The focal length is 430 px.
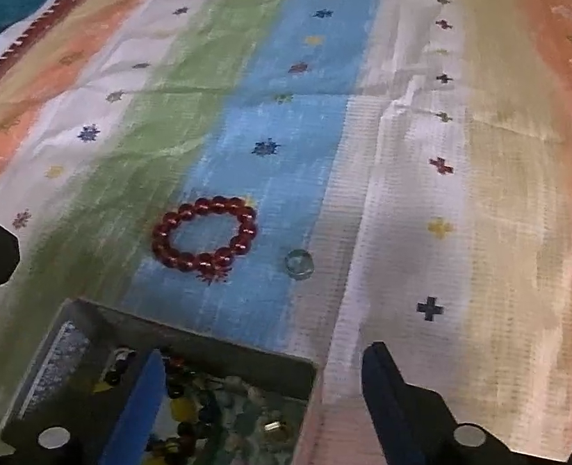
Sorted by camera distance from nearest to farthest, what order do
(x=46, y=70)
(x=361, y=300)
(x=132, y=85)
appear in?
(x=361, y=300) → (x=132, y=85) → (x=46, y=70)

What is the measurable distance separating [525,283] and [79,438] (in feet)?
0.88

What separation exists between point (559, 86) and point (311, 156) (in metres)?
0.28

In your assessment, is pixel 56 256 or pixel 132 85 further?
pixel 132 85

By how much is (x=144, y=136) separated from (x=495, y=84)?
33.7 cm

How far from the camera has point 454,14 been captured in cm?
43.7

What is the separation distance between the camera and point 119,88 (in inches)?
16.87

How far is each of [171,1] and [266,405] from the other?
553 millimetres

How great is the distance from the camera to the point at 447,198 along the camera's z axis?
29.0 centimetres

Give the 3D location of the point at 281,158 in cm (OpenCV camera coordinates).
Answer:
(-0.4, -5.9, 33.7)

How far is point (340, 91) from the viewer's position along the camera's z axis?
1.220ft

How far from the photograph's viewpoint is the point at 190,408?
0.23m

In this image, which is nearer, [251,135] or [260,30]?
[251,135]

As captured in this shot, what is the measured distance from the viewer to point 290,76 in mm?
397

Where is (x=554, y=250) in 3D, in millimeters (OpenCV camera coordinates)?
(191, 11, 260)

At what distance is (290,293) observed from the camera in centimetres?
26.9

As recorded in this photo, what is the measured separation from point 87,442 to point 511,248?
0.907 ft

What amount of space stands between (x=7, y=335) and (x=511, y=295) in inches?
13.91

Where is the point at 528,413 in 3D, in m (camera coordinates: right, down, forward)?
(0.141, 0.101, 0.201)

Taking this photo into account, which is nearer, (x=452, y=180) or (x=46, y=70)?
(x=452, y=180)

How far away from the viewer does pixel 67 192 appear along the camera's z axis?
1.120 feet

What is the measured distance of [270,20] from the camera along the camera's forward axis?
46.6 cm

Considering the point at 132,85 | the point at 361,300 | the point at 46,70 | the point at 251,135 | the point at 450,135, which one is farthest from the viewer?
the point at 46,70
